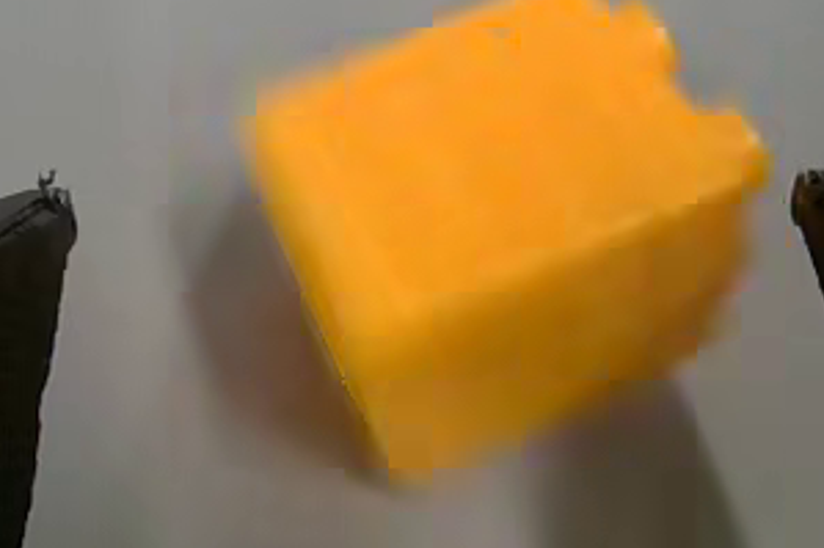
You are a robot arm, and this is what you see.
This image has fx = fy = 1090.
The true width of the orange cube is 5 cm.
Along the camera's viewing axis, the orange cube is 10 cm out.
